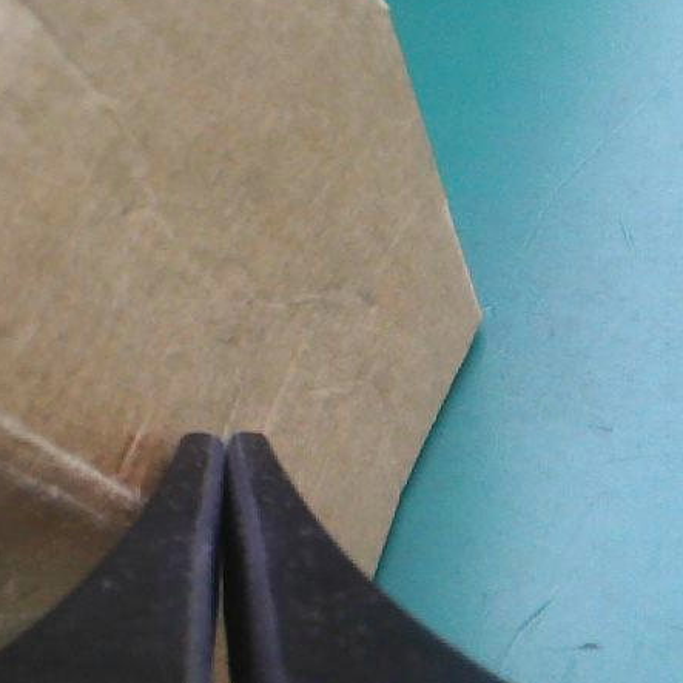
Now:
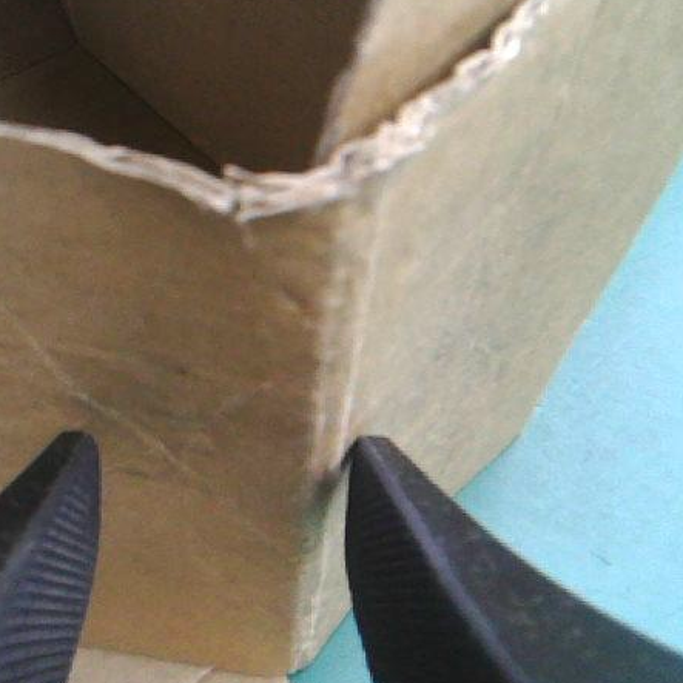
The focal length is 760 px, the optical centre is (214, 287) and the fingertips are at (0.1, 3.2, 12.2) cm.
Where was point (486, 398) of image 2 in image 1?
[374, 325]
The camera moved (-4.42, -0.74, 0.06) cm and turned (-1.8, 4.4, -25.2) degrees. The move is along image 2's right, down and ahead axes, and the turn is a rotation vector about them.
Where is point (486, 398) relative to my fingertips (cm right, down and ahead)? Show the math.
Match in image 1: (374, 325)
Lens distortion: small
Without the rotation = (374, 325) rotated by (1.8, -4.4, 25.2) degrees = (290, 353)
Disparity in x = 290 - 486 = -196 px
Pixels from centre = 290 - 214 = 76 px
Depth = (focal length * move right - pixels from centre * move ahead) / disparity = (760 * (-4.42) - 76 * 0.06) / (-196) = (-3359.2 - 4.56) / (-196) = -3363.76 / (-196) = 17.2 cm
Right of the camera = (x - centre x) * depth / focal length = (486 - 214) * 17.2 / 760 = 6.2 cm
Down from the camera = (y - centre y) * depth / focal length = (398 - 287) * 17.2 / 760 = 2.5 cm
Offset = (right, down, depth) - fingertips = (6.2, 2.5, 17.2) - (0.1, 3.2, 12.2) = (6.1, -0.7, 5.0) cm
Between the fingers? no
